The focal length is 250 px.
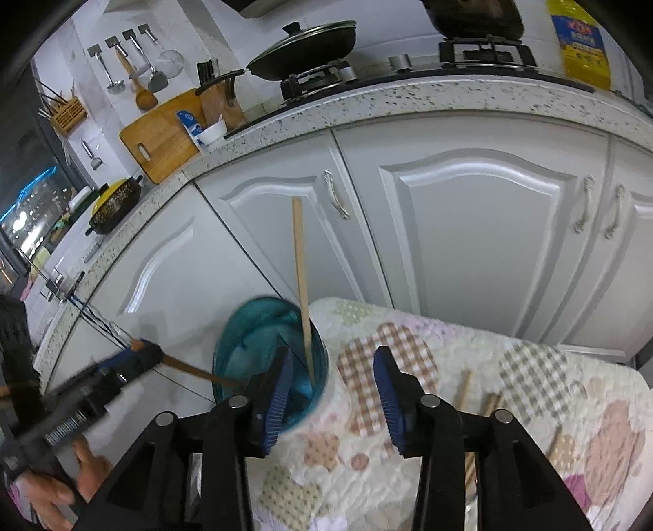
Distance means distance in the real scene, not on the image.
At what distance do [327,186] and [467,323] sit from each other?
0.487 m

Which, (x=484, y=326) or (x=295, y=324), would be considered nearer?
(x=295, y=324)

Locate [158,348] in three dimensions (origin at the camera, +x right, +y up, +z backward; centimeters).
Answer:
(-12.5, -4.3, -15.1)

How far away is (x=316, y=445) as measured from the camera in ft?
0.834

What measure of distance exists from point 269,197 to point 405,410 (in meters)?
0.538

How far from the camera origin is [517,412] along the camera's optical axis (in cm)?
18.8

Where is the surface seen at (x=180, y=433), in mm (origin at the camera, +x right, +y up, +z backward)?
(-52, -50, -66)

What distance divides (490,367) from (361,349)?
0.541 feet

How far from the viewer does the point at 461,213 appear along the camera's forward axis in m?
0.361

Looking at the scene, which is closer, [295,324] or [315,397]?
[315,397]

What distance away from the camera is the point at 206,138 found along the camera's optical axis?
0.691 metres

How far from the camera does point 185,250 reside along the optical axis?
0.598 meters

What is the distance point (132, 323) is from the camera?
481mm

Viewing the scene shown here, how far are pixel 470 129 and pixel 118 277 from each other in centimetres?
73.2

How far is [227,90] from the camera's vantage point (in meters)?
0.639

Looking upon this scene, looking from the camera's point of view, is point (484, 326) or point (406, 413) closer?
point (406, 413)

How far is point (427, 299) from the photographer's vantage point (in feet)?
1.935

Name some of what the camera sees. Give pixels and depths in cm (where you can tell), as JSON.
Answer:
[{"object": "holder", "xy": [261, 343], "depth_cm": 25.3}, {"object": "quilted cloth", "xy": [469, 347], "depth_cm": 26.0}, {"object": "chopstick", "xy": [302, 286]}]
